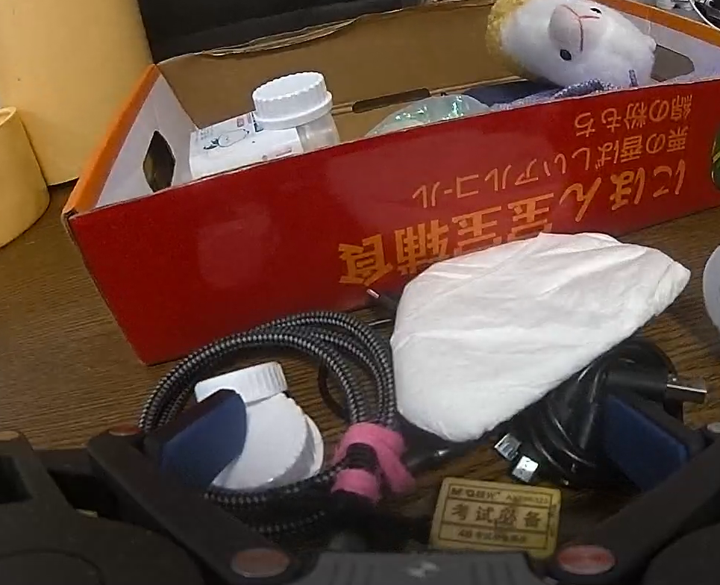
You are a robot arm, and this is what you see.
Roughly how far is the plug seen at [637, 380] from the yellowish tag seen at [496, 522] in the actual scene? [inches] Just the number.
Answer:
2.1
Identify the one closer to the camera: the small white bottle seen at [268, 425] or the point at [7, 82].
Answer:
small white bottle seen at [268, 425]
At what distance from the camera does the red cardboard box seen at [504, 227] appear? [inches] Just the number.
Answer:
7.9
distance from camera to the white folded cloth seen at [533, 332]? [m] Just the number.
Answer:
0.149
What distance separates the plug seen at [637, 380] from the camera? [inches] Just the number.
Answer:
5.3
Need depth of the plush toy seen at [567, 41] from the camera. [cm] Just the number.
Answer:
22.3
